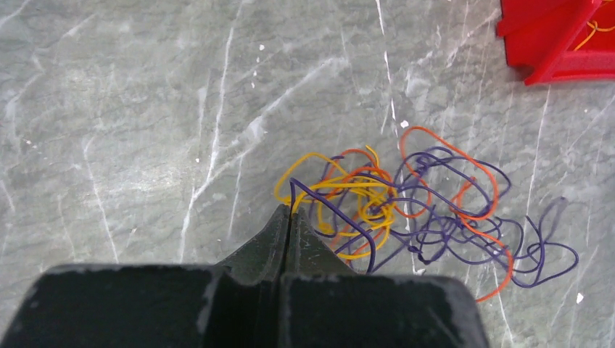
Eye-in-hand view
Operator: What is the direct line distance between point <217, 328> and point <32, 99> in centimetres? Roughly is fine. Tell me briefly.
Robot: Best guess: 24 cm.
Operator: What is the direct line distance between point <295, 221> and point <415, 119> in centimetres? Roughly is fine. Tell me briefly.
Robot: Best guess: 18 cm.
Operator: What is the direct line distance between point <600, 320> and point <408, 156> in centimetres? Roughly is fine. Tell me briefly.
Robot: Best guess: 26 cm.
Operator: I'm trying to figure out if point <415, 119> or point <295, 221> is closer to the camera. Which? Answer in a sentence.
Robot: Pretty sure it's point <295, 221>.
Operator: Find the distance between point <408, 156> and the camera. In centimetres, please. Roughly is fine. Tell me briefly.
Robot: 26 cm or so.
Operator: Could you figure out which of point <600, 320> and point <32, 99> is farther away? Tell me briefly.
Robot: Point <600, 320>.
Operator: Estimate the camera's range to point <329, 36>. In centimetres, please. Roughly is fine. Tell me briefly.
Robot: Roughly 24 cm.
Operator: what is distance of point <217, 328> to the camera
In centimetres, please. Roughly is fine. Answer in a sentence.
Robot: It's 4 cm away.
